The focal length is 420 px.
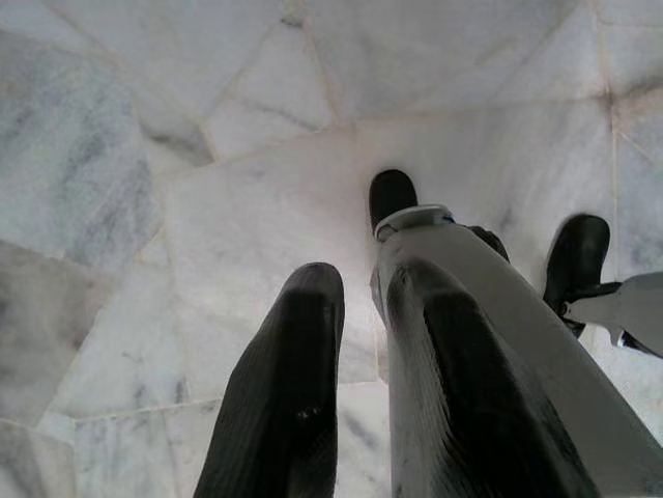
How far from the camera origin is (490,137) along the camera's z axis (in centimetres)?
60.7

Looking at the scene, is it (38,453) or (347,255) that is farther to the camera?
(38,453)

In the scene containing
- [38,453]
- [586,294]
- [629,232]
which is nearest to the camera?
[586,294]

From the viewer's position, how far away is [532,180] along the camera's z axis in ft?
2.011

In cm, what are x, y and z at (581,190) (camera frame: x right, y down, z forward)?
(36.3, -8.5, 61.2)

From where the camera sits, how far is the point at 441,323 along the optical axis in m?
0.069

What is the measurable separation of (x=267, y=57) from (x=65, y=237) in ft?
1.407

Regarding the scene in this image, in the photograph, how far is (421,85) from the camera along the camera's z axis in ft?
1.971

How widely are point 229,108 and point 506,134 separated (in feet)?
1.334

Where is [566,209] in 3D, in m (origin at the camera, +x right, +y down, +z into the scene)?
(0.343, -0.058, 0.617)

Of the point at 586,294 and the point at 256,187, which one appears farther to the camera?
the point at 256,187

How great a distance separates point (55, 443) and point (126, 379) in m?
0.190

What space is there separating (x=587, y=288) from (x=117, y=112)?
719 mm

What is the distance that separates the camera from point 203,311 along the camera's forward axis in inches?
26.74

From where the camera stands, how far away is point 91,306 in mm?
689

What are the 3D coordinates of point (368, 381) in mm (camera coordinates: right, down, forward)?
(54, 215, 679)

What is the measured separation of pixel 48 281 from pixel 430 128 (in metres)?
0.657

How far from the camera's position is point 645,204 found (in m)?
0.611

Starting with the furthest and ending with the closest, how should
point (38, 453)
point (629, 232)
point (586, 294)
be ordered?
point (38, 453), point (629, 232), point (586, 294)

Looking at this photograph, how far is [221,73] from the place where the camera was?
614mm

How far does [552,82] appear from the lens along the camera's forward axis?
59.1cm

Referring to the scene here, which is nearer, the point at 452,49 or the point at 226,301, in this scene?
the point at 452,49

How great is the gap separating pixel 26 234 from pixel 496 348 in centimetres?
80.5
